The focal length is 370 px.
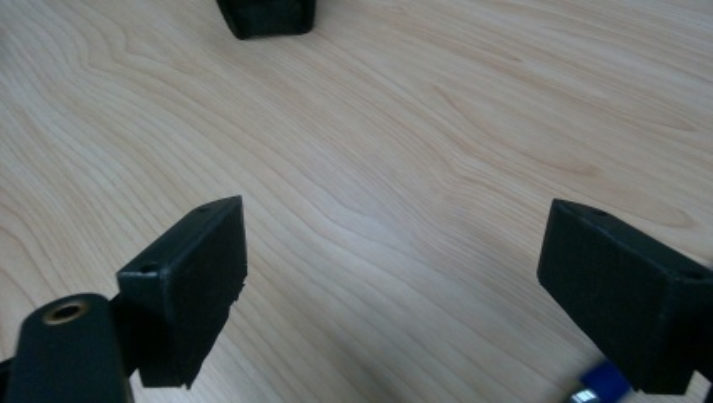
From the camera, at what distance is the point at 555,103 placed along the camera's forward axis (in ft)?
0.679

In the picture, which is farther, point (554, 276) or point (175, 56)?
point (175, 56)

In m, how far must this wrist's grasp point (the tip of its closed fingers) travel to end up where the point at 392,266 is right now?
0.044

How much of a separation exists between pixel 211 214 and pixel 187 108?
0.524ft

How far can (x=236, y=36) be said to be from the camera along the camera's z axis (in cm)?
25.6

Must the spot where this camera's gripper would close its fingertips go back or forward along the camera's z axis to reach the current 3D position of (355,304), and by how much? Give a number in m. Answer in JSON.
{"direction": "forward", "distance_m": 0.030}

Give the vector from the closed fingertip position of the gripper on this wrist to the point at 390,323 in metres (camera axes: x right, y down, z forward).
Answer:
(0.005, 0.038, 0.026)

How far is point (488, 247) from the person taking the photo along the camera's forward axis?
15.5 cm

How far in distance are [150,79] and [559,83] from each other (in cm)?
25.6

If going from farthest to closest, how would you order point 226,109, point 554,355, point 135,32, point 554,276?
point 135,32 → point 226,109 → point 554,355 → point 554,276

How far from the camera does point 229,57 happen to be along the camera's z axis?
0.806 feet

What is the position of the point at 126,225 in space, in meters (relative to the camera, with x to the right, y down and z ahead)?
(-0.106, 0.011, 0.169)

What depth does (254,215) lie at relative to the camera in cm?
16.9

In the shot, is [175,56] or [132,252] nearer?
[132,252]

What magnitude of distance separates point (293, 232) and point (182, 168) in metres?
0.074

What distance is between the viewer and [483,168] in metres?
0.181

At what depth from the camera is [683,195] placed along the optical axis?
0.548 ft

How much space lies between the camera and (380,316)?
0.458 feet

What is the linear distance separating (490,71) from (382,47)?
72mm

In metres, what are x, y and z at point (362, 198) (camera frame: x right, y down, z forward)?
(0.003, -0.002, 0.172)

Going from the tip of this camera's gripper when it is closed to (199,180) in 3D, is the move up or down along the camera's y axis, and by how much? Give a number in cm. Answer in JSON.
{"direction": "up", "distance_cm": 1.9}

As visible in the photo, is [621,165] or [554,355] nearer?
[554,355]

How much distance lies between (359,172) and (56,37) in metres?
0.265

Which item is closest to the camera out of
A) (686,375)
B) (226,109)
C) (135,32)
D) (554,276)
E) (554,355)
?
(686,375)

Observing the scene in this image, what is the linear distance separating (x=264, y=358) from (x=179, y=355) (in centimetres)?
7.2

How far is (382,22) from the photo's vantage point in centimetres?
26.5

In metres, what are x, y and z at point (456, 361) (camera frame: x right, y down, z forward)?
(0.036, 0.057, 0.129)
